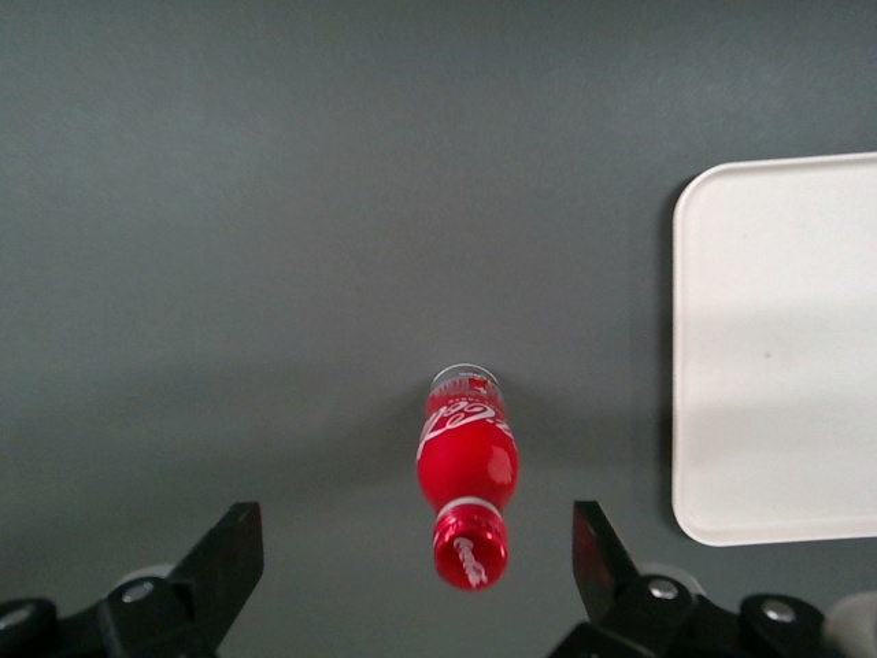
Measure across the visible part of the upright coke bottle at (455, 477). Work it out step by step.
Actual size ≈ 4.8 cm
Opposite edges: (417, 477), (517, 477)
Size in pixels = 517 − 417 = 100 px
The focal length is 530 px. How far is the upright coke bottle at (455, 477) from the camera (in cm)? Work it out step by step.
Depth = focal length × actual size ÷ size in pixels = 530 × 4.8 ÷ 100 = 25.4 cm
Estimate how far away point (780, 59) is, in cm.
33.8
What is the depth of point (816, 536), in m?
0.390
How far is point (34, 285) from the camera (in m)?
0.366
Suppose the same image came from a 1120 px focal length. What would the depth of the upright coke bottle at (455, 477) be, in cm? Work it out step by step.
Depth = focal length × actual size ÷ size in pixels = 1120 × 4.8 ÷ 100 = 53.8 cm
